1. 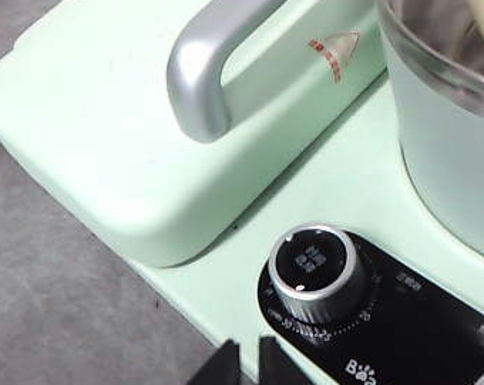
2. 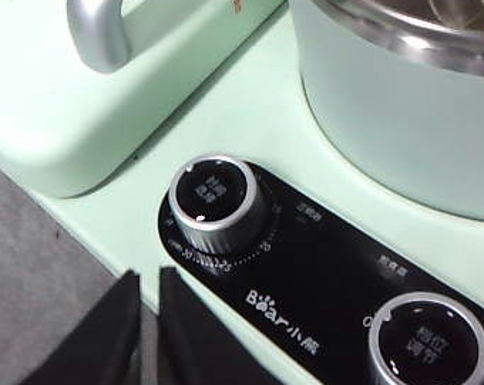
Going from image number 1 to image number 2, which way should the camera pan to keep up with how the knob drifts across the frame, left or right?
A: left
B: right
A
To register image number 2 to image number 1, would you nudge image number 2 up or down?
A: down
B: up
A
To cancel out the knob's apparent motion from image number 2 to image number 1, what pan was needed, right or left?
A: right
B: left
A
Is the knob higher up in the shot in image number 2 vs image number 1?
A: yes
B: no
A
